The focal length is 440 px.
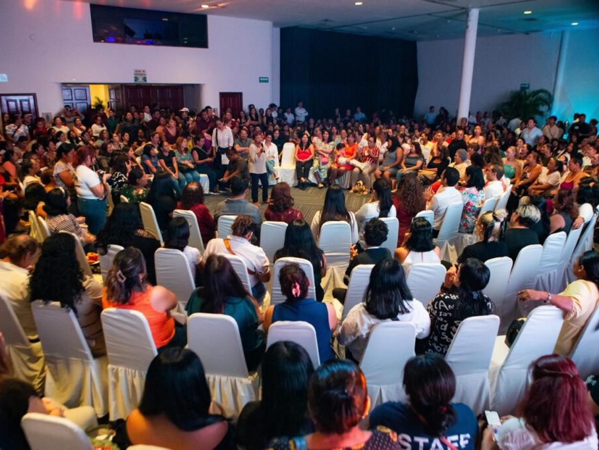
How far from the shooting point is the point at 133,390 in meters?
2.81

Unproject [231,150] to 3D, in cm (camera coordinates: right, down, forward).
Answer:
(-142, -157, 924)

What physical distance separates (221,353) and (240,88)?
12.8 meters

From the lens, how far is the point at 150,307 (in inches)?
110

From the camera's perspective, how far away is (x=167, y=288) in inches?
150

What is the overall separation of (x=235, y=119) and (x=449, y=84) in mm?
9734

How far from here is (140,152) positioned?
836 centimetres

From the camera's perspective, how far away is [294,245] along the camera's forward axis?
3.61 m

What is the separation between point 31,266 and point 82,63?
386 inches

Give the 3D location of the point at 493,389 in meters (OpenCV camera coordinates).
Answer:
(1.25, 1.06, 2.83)

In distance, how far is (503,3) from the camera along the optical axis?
10.0 metres

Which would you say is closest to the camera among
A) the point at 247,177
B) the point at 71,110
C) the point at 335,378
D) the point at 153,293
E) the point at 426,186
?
the point at 335,378

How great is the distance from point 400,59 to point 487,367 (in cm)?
1814

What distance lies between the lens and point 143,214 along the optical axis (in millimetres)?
5227

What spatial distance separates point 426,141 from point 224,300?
8735mm

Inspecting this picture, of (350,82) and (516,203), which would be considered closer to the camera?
(516,203)

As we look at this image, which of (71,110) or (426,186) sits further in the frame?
(71,110)

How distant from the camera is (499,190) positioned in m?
5.88

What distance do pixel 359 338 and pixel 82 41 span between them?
11336mm

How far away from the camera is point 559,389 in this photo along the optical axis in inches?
66.8

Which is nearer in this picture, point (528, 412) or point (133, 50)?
point (528, 412)

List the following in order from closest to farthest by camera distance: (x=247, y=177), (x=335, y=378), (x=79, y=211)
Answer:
(x=335, y=378)
(x=79, y=211)
(x=247, y=177)

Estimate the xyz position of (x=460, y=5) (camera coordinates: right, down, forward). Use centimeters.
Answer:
(378, -515, 1033)
